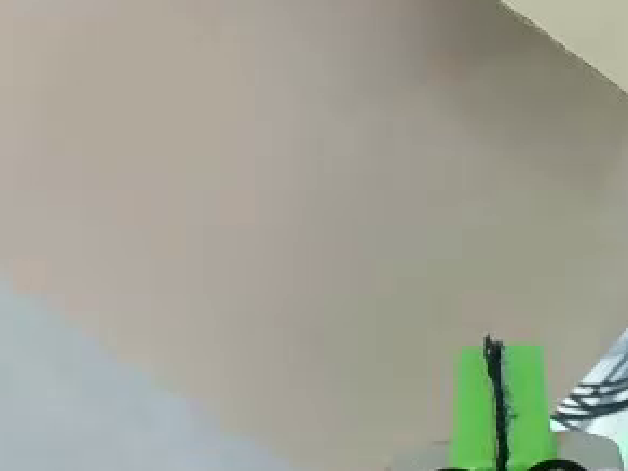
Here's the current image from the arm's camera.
Figure out the depth difference between the spot at pixel (380,292) and the closer spot at pixel (490,50)
[centimeters] A rough figure will do. Say it as you would aloud.
Answer:
eight centimetres
What's the distance to the spot at pixel (314,459) from the camera position? [centimeters] A rough figure will do. Say it as you would aloud.
Answer:
sixty-five centimetres
How far is the spot at pixel (626,44) from where the picture was taken? [centimeters] A rough figure will do. Say it as you would aloud.
Answer:
thirty-one centimetres
